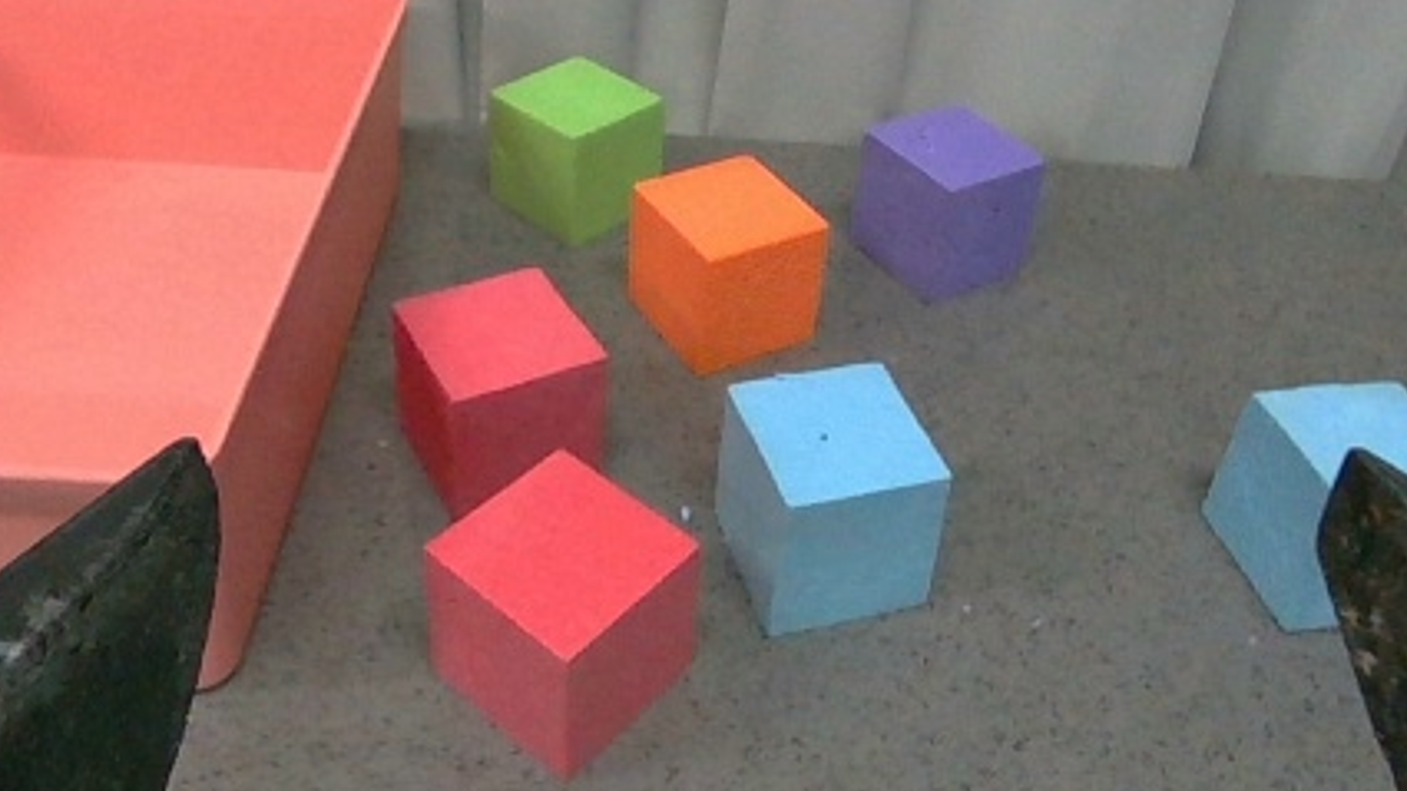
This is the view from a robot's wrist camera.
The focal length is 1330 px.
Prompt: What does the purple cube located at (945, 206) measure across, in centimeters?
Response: That'd be about 8.0cm.

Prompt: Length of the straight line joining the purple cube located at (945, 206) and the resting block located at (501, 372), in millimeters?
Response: roughly 227mm

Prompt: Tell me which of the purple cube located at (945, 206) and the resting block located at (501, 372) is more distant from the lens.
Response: The purple cube is farther.

